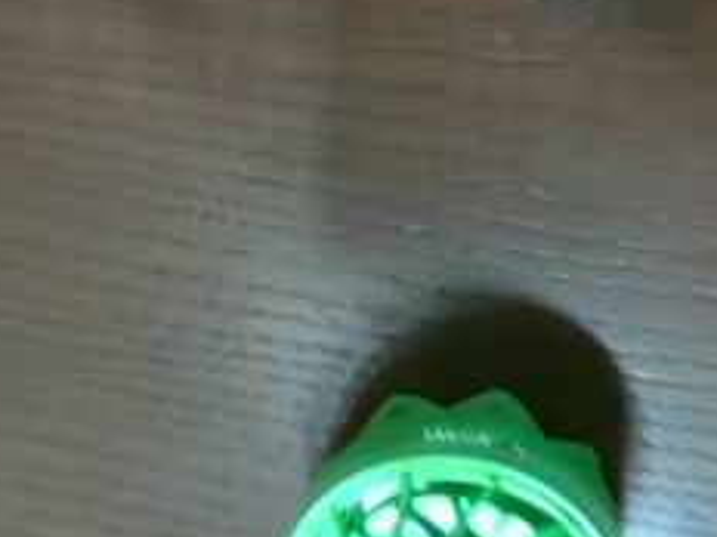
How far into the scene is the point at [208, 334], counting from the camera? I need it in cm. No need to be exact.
16 cm

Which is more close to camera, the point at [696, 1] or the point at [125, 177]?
The point at [696, 1]

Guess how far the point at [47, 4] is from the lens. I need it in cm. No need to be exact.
15 cm

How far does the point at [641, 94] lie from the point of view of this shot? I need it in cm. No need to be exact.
14 cm

